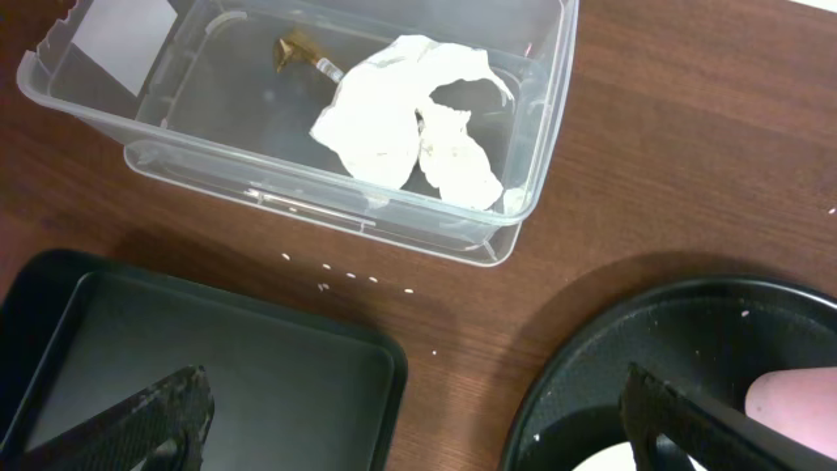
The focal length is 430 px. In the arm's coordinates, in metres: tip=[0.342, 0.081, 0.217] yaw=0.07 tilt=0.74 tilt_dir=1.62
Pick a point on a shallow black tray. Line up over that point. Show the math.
Shallow black tray: at (109, 325)
Where the gripper would land: (412, 368)
Offset right in the picture ≈ -0.230 m
Offset up in the picture ≈ 0.028 m
Picture right, in the arm's axes = (cos(yaw), sin(yaw)) = (cos(0.07), sin(0.07)) = (0.998, 0.070)
Picture up, in the arm's axes = (-sin(yaw), cos(yaw)) = (-0.070, 0.998)
Move = offset right · picture right + offset up · picture up = -0.230 · (0.998, 0.070) + 0.028 · (-0.070, 0.998) = (-0.232, 0.012) m
Target = tip + move = (0.342, 0.081) + (-0.232, 0.012) = (0.110, 0.093) m
Length of the move = √((-0.232)² + 0.012²) = 0.232 m
Lined up before the move (within 0.02 m)? 0.232 ≥ 0.02, so no
